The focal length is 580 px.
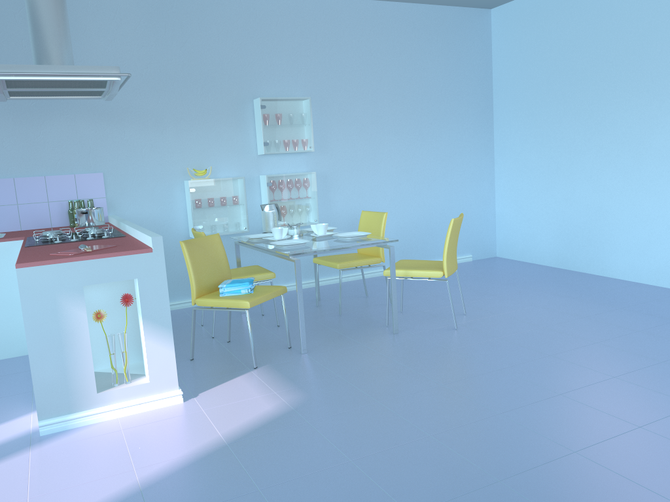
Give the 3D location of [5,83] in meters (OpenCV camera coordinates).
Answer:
(-1.65, -0.84, 2.91)

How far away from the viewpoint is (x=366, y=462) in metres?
2.10

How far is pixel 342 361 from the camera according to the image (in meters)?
3.19

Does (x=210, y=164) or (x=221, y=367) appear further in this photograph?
(x=210, y=164)

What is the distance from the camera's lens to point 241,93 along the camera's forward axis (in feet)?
15.5

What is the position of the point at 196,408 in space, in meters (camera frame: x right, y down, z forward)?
(-0.64, 0.73, 2.68)

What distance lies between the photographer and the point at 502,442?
2186mm

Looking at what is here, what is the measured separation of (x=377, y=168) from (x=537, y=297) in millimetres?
1889

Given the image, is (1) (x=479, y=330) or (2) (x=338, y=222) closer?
(1) (x=479, y=330)

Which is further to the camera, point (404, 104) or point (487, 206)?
point (487, 206)

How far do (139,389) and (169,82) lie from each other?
268 centimetres

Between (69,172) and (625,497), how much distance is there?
13.0ft

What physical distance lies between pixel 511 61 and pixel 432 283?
92.3 inches

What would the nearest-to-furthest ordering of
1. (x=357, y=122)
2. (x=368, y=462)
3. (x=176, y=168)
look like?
(x=368, y=462), (x=176, y=168), (x=357, y=122)

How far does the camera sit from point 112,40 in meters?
4.26

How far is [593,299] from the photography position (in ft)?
13.6

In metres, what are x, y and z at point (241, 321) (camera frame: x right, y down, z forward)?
(-0.68, 0.51, 4.18)

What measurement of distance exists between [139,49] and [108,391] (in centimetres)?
280

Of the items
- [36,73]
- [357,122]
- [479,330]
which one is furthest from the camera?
[357,122]

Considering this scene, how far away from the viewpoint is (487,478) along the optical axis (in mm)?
1946

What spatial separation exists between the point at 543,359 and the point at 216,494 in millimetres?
1853

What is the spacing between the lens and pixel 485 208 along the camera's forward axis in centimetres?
601

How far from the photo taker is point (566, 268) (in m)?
5.25
